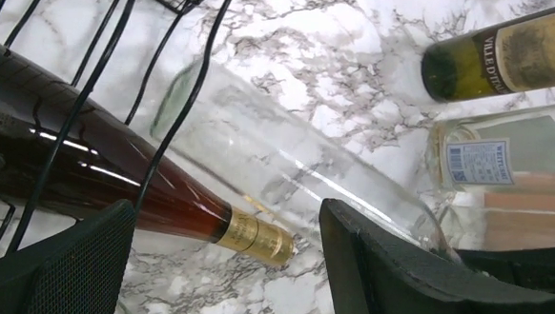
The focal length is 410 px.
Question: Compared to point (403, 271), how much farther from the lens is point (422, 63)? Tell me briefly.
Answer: 41 centimetres farther.

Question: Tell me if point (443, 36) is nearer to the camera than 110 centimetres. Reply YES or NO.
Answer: YES

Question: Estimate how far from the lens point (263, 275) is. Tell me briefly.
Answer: Estimated at 35 centimetres.

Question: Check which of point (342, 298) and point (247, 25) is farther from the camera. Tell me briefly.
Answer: Point (247, 25).

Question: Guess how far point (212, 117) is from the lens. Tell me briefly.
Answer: Close to 33 centimetres.

